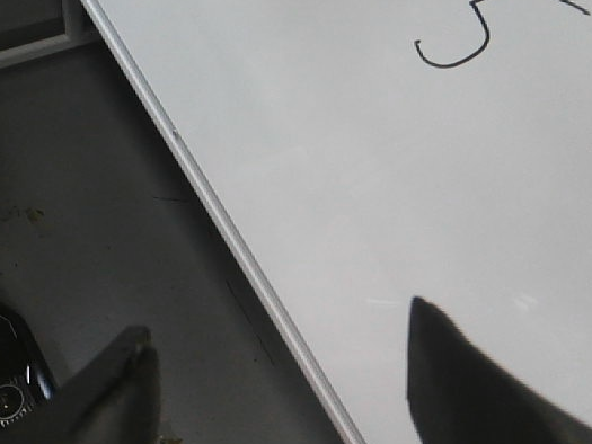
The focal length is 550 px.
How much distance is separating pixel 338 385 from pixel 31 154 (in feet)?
3.271

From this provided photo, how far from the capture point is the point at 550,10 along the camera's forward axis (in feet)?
1.095

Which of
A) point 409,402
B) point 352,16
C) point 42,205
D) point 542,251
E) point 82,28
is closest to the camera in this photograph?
point 409,402

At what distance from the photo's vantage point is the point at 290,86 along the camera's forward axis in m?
0.438

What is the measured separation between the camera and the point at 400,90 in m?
0.390

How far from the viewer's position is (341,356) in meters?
0.449

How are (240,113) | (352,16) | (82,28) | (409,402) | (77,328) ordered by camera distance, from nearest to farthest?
(409,402)
(352,16)
(240,113)
(77,328)
(82,28)

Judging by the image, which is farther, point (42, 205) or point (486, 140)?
point (42, 205)

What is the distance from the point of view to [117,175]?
1.224 m

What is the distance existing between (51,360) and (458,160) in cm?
93.4

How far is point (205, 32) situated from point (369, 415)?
0.344 meters

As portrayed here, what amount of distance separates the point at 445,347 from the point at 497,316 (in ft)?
0.997

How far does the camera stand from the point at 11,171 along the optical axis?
3.834ft

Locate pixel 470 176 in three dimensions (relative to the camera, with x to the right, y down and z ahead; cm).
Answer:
(11.6, -3.0, 37.4)

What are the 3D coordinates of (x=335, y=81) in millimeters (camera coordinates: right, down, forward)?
(30, -105, 416)

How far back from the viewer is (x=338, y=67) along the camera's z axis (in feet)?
1.354

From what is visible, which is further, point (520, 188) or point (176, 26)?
point (176, 26)

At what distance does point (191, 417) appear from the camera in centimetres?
108.3

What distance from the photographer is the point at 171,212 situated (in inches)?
48.19

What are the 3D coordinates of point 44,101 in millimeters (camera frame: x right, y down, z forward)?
(-571, -272, 1244)

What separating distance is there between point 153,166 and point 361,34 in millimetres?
930

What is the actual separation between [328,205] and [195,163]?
0.141 meters

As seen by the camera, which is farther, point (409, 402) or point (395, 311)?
point (395, 311)
